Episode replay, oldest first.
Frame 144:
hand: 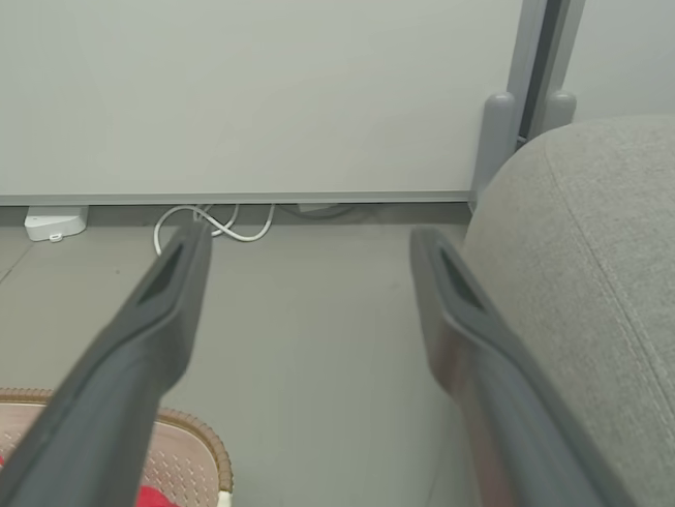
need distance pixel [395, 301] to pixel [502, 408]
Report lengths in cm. around 65.9cm
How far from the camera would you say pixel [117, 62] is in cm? around 64.9cm
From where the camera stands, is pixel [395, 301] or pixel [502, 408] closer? pixel [502, 408]
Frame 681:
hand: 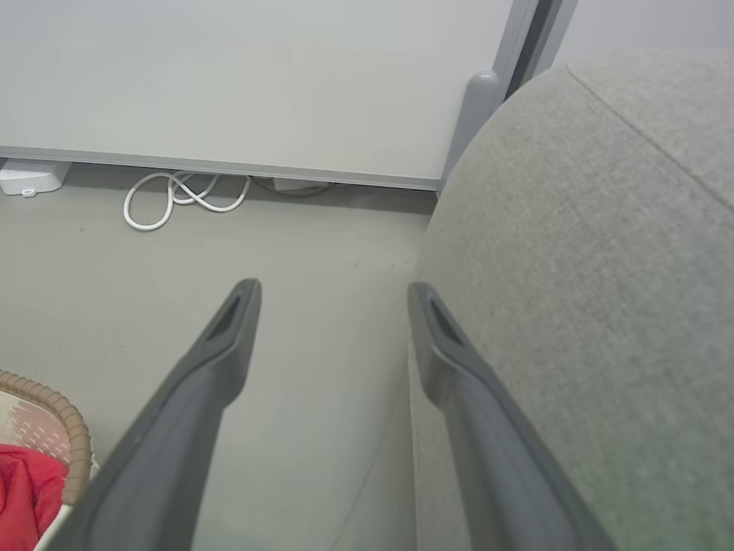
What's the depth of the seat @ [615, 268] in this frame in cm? around 11.6cm
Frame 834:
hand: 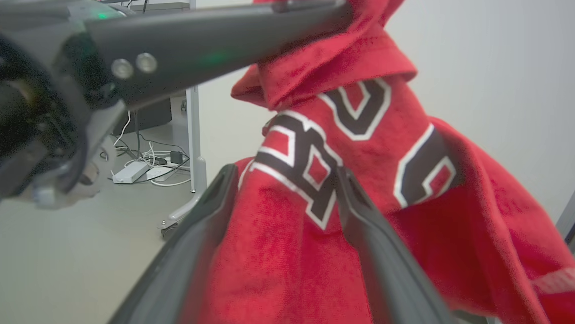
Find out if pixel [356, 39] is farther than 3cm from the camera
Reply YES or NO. YES
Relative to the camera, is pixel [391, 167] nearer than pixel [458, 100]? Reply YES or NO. YES
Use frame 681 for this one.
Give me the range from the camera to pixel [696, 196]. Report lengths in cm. around 11.0cm
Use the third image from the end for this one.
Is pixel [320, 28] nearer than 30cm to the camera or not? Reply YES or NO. NO
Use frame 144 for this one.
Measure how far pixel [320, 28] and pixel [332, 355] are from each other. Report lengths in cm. around 41.5cm
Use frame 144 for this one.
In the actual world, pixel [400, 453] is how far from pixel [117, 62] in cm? around 60.1cm
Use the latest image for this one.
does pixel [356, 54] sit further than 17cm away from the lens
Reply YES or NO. NO
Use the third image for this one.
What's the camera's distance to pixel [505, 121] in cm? around 46.2cm
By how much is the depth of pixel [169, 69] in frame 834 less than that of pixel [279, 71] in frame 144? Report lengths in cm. 59.6cm
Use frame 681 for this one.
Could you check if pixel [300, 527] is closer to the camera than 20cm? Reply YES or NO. NO
